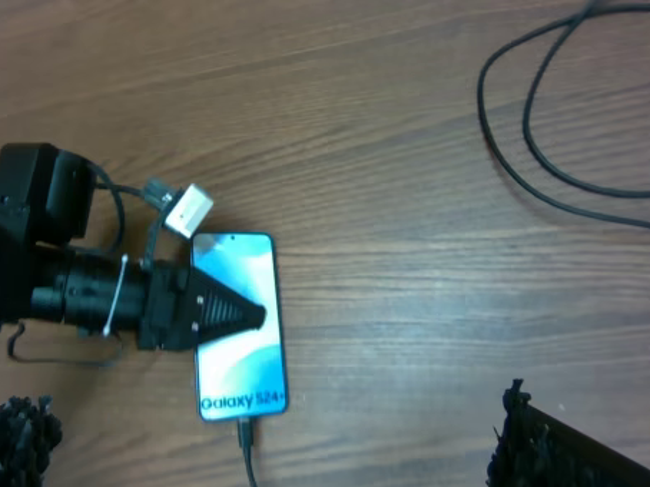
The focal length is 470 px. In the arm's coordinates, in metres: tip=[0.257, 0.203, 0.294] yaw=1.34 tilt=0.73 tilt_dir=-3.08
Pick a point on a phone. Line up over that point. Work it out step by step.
Phone: pixel (242, 381)
Going straight down, the gripper lands at: (370, 392)
Error right in the picture ≈ -0.102 m
Error up in the picture ≈ 0.008 m
Picture right, in the arm's axes = (cos(yaw), sin(yaw)) = (cos(1.34), sin(1.34)) = (0.229, 0.973)
Picture up, in the arm's axes = (-sin(yaw), cos(yaw)) = (-0.973, 0.229)
Move = error right * picture right + error up * picture up = -0.102 * (0.229, 0.973) + 0.008 * (-0.973, 0.229) = (-0.031, -0.097) m
Target = tip + move = (0.257, 0.203) + (-0.031, -0.097) = (0.226, 0.106) m
Length of the move = sqrt((-0.031)^2 + (-0.097)^2) = 0.102 m
Lined up before the move (within 0.02 m)? 0.102 >= 0.02, so no
